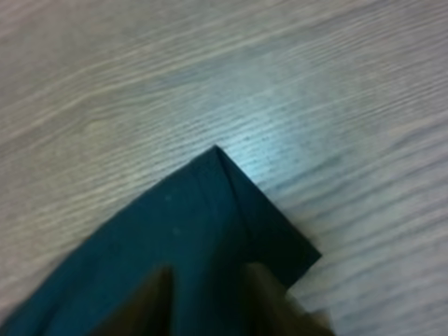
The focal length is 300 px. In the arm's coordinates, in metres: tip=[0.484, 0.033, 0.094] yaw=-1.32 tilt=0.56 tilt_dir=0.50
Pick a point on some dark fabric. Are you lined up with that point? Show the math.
Dark fabric: at (203, 225)
Spot straight below the gripper: (231, 240)
Offset right in the image ≈ -0.018 m
Offset up in the image ≈ 0.009 m
Image right, in the arm's axes = (cos(yaw), sin(yaw)) = (cos(-1.32), sin(-1.32)) = (0.248, -0.969)
Image up, in the arm's axes = (-sin(yaw), cos(yaw)) = (0.969, 0.248)
Move = offset right * image right + offset up * image up = -0.018 * (0.248, -0.969) + 0.009 * (0.969, 0.248) = (0.004, 0.020) m
Target = tip + move = (0.484, 0.033) + (0.004, 0.020) = (0.488, 0.053) m
Length of the move = sqrt(0.004^2 + 0.020^2) = 0.02040 m
Lined up (within 0.02 m)? 0.02040 >= 0.02, so no
